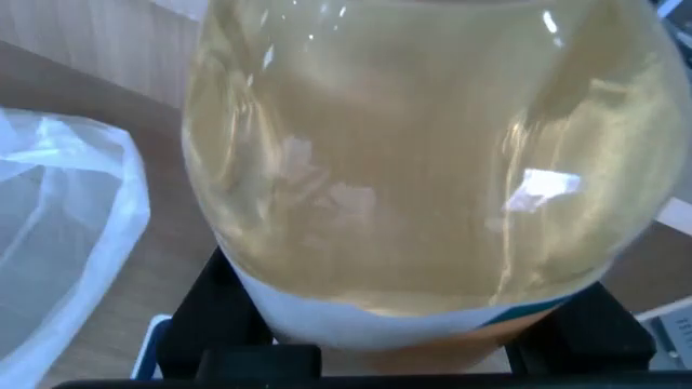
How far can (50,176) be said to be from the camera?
363 millimetres

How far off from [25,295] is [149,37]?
29.5cm

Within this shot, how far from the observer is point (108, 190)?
36.0 cm

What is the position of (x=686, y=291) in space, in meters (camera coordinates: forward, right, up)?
(0.397, 0.390, -0.111)

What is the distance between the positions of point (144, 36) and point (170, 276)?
0.913ft

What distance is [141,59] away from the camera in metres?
0.43

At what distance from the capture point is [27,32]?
422 millimetres

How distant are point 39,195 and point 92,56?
19.0cm

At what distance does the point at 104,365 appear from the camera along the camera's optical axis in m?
0.31

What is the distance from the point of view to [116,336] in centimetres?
32.3

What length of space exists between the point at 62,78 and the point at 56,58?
0.03 meters

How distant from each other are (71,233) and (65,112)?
0.18 meters

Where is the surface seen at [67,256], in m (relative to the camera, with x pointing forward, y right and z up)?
(0.335, -0.265, -0.061)

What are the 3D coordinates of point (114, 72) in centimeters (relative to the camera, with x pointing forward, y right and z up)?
(44.8, -29.5, 15.5)

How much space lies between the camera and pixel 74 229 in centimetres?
35.0

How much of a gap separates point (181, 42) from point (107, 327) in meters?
0.31

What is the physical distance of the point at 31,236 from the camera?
0.34m

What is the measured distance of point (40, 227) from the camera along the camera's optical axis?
1.133ft
